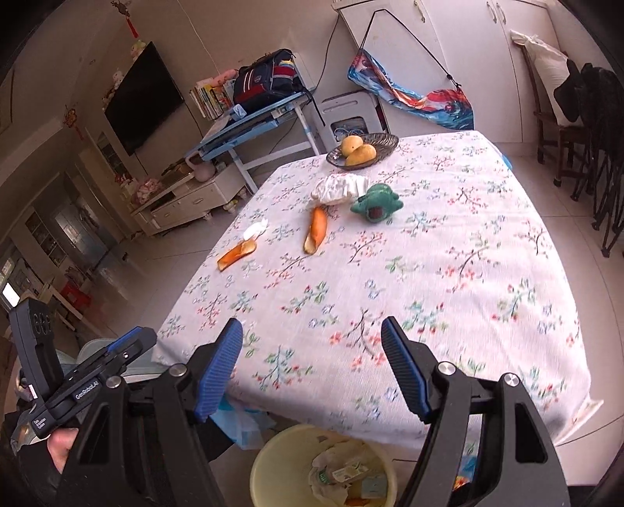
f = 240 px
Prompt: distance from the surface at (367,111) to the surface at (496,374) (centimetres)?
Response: 129.9 centimetres.

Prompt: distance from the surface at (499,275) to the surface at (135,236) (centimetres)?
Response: 427.6 centimetres.

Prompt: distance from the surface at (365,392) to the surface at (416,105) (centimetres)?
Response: 122.3 centimetres.

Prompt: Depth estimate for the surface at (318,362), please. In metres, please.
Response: 0.186 metres.

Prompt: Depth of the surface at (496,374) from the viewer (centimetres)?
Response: 11.3 centimetres.

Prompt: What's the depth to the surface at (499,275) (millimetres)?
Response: 162 millimetres.

